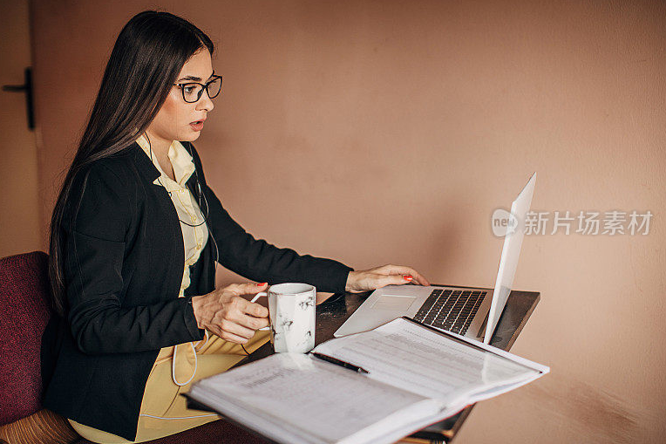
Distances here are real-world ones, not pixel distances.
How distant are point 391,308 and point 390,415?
58 centimetres

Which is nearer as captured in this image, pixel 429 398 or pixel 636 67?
pixel 429 398

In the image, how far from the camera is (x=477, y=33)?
1777 mm

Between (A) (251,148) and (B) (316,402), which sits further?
(A) (251,148)

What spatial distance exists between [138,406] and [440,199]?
3.77 ft

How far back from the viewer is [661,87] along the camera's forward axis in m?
1.57

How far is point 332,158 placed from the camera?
2.07 meters

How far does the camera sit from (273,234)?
2.24m

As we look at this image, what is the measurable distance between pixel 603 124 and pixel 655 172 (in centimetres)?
19

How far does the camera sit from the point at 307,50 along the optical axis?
2064mm

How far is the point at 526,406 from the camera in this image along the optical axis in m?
1.85

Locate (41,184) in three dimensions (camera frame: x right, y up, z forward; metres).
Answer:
(-1.42, 0.18, 2.80)

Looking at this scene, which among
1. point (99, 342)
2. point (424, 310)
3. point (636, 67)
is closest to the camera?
point (99, 342)

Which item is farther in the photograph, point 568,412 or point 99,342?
point 568,412

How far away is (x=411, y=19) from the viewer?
6.14 ft

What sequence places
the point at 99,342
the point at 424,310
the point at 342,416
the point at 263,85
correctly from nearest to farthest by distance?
the point at 342,416, the point at 99,342, the point at 424,310, the point at 263,85

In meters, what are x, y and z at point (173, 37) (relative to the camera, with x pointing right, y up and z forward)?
(-0.35, 0.41, 1.28)

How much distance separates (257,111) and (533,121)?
101 centimetres

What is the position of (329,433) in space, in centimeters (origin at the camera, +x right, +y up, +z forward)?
(0, -26, 70)

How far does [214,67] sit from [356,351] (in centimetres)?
156

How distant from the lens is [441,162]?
74.1 inches

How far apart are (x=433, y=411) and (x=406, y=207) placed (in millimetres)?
1237

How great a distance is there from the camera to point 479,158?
5.98 ft
